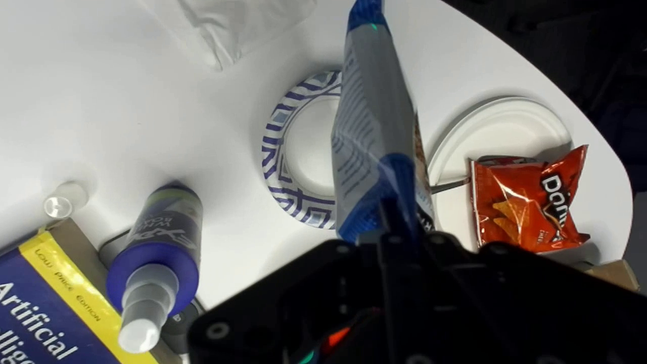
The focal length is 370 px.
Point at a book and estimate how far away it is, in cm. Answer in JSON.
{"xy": [59, 317], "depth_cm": 29.6}
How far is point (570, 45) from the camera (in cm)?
138.7
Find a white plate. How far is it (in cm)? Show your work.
Location: (297, 158)
Endpoints: (296, 219), (302, 81)
Apparent size = √((302 − 296)² + (219 − 81)²) = 138 px
True size ≈ 12.6 cm
Depth = focal length × true size / apparent size = 370 × 12.6 / 138 = 33.8 cm
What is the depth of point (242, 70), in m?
0.332
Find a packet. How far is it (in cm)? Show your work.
Location: (524, 188)
Endpoints: (474, 210), (573, 197)
Apparent size = √((573 − 474)² + (210 − 197)²) = 100 px
True size ≈ 11.2 cm
Depth = focal length × true size / apparent size = 370 × 11.2 / 100 = 41.4 cm
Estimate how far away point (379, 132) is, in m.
0.158
